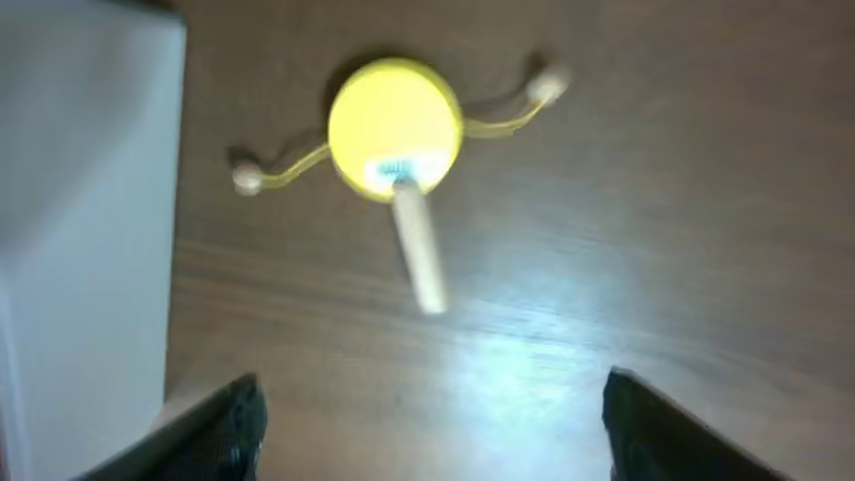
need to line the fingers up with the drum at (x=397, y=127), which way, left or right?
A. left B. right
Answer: A
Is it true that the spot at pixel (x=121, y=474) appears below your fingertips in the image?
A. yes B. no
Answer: A
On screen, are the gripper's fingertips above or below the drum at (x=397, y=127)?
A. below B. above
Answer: A
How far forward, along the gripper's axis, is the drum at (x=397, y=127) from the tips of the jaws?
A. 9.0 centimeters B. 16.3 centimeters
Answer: A
